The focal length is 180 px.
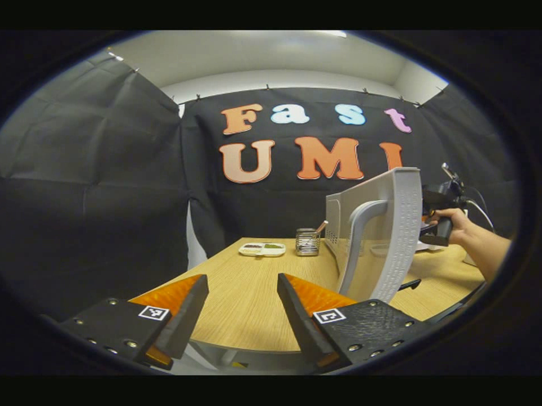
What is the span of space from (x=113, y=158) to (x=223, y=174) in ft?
2.123

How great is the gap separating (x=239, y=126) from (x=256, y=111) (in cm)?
16.8

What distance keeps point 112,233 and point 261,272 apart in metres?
0.615

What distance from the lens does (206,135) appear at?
1.088m

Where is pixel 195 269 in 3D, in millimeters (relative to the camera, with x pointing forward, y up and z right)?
(431, -208, -202)

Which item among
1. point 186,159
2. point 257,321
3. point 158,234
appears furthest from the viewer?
point 186,159

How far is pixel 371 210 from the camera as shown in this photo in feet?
0.635

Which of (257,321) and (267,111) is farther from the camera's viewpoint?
(267,111)

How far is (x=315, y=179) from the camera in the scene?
0.986 m

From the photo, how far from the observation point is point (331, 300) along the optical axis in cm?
9.8

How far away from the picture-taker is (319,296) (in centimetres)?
10.4

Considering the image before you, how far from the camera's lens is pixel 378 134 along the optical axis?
901mm

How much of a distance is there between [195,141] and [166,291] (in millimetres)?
1198

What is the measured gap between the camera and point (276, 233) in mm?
1054

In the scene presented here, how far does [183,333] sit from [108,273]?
74.3 centimetres

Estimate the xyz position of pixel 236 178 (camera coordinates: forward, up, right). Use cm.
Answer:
(104.3, 16.6, -19.9)

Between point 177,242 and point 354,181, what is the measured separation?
3.627ft

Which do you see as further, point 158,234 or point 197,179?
point 197,179

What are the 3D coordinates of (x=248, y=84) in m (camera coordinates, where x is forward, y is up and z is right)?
(1.302, 1.230, -0.151)

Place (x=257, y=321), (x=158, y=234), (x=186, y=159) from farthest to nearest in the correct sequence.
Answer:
(x=186, y=159)
(x=158, y=234)
(x=257, y=321)

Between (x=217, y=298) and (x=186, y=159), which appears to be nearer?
(x=217, y=298)

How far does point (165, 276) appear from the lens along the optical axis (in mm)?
774

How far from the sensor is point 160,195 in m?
0.821
